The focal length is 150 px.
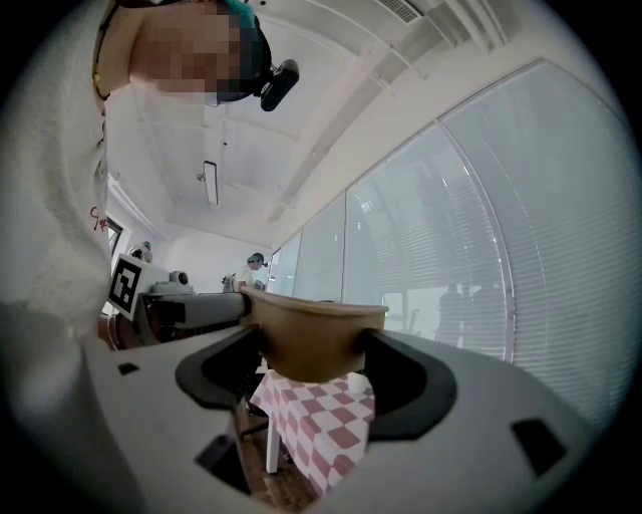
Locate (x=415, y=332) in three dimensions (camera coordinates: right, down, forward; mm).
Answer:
(560, 421, 687)

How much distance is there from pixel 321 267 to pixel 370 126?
176.5cm

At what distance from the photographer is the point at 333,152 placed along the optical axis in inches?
83.16

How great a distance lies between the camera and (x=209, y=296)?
0.402 ft

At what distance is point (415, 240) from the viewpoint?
2.710ft

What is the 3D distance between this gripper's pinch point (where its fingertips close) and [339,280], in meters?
1.309

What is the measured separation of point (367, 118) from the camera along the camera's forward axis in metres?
1.458

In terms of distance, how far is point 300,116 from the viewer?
5.594 ft

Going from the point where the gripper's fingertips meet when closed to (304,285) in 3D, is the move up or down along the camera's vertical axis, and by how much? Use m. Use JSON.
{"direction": "down", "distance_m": 0.338}

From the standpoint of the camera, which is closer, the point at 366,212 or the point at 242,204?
the point at 366,212

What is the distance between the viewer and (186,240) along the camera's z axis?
320.6 centimetres

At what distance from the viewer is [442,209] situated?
2.280 feet

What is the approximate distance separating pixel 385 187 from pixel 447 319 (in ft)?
3.422

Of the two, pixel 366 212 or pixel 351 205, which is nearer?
pixel 366 212

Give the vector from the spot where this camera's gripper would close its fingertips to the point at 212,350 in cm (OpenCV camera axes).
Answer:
(-3.7, -1.2, -5.5)

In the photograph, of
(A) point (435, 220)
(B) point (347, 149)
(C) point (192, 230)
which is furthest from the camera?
(C) point (192, 230)

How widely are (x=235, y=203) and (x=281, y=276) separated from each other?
2.352 meters

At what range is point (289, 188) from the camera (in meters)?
3.140

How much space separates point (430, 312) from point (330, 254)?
110.1 cm

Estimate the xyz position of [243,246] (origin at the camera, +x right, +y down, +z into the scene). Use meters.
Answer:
(-1.944, -0.268, 3.965)

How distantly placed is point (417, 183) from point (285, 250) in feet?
8.645

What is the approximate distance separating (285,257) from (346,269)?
1882 millimetres

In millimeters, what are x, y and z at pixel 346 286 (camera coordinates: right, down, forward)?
(285, 265, 1284)

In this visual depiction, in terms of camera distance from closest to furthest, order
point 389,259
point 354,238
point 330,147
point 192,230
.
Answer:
point 389,259 < point 354,238 < point 330,147 < point 192,230

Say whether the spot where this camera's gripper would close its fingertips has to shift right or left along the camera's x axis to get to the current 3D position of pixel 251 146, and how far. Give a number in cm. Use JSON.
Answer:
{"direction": "left", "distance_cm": 104.1}

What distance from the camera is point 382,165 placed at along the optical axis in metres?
1.182

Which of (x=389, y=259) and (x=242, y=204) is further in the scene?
(x=242, y=204)
